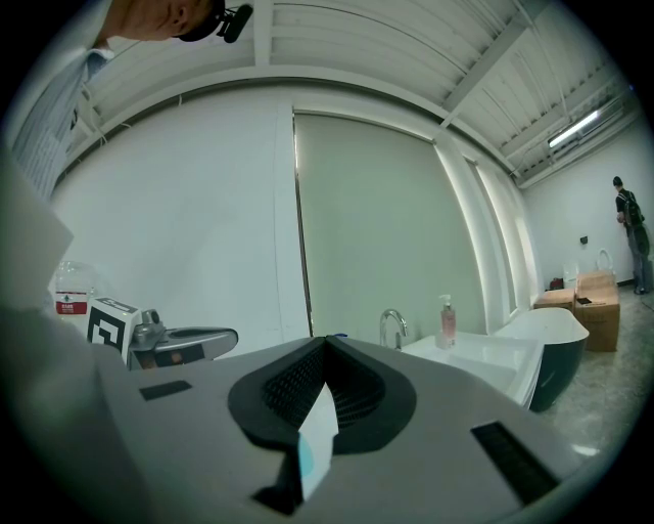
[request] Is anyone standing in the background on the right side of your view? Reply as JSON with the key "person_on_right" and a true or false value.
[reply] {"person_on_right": true}
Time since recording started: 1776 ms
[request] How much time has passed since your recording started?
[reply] 1776 ms
[request] Seen from the camera, which is farther off, the spot at 343,308 or the spot at 356,197?
[reply] the spot at 356,197
[request] Which of the spot at 389,322 or the spot at 299,255 is the shorter distance from the camera?
[reply] the spot at 299,255
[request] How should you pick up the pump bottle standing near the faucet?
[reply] Grip it gently around the body and keep it upright, without pressing down on the pump.
[request] In this picture, how far from the camera is the faucet at 403,325?
[reply] 45.1 cm
[request] Estimate the real-world distance between the faucet at 403,325 and the spot at 255,344.
[reply] 50.9 cm
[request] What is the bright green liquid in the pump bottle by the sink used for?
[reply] The liquid in the pump bottle is pink, not bright green, and it looks like soap.
